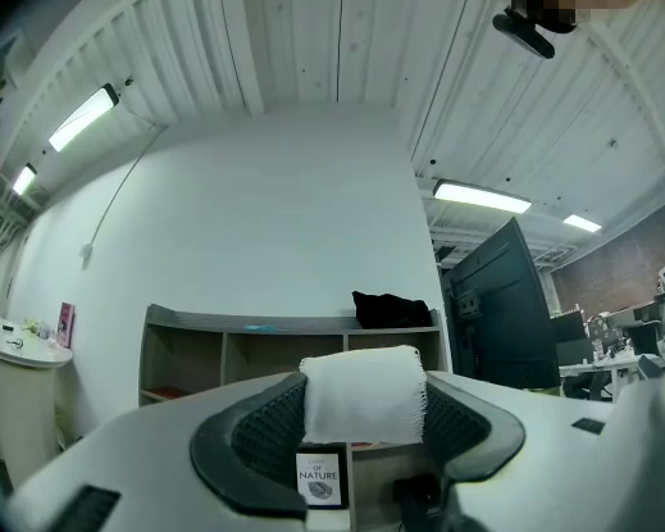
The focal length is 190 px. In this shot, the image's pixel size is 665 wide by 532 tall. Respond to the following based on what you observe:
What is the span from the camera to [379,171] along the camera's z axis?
86.8 centimetres

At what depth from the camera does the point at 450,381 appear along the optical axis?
82 millimetres

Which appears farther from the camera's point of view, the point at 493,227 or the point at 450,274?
the point at 493,227

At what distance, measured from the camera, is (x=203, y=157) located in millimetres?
971

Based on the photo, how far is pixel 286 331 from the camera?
1.509 ft

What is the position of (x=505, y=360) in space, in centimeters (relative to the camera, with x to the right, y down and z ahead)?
(74.4, 41.5, 58.1)

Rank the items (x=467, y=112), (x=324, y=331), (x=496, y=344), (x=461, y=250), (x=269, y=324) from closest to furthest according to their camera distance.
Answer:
(x=324, y=331), (x=269, y=324), (x=496, y=344), (x=467, y=112), (x=461, y=250)

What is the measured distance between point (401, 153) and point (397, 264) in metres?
0.70

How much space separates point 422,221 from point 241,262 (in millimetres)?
728

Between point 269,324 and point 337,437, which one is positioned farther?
point 269,324

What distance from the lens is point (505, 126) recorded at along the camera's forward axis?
3.487 ft

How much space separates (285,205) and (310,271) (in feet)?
1.04

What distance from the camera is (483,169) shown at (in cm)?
152.6

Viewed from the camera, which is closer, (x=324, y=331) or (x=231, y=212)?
(x=324, y=331)

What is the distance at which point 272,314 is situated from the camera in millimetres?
604

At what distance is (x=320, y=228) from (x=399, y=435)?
2.265ft

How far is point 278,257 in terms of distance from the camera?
0.69m

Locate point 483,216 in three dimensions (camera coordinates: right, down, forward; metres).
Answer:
(2.008, -0.708, 2.083)

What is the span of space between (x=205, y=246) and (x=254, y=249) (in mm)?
219

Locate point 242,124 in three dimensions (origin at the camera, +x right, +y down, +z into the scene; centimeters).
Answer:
(-62.2, -94.1, 109.9)

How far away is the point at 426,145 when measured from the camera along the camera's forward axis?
1.44 meters

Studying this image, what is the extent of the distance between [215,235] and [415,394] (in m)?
0.85

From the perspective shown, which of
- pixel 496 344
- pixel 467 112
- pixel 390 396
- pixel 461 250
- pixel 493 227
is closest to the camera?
pixel 390 396
